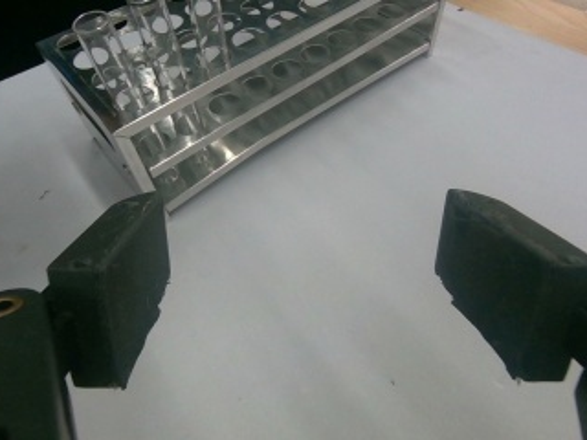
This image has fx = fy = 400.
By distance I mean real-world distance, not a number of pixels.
> How far is it from point <296, 21> over to point <490, 173>?
14.4 centimeters
> Camera-to-point <362, 347> range?
18.7 centimeters
> depth from camera for point <380, 323>
19.3 centimeters
